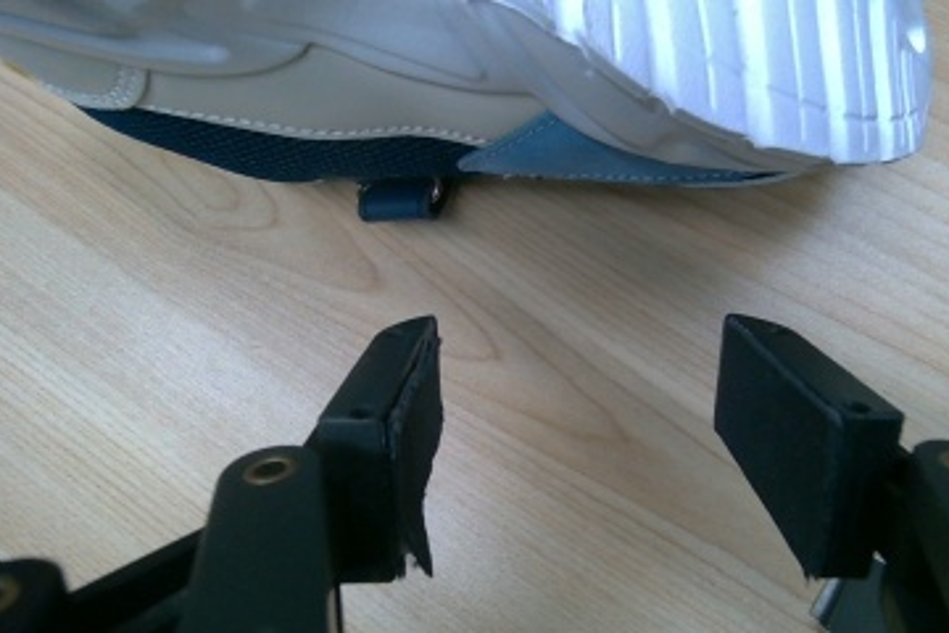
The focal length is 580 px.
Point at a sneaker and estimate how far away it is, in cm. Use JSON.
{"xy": [705, 93], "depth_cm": 8.8}
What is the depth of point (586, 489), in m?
0.147
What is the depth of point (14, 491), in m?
0.159
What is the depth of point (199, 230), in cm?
16.6
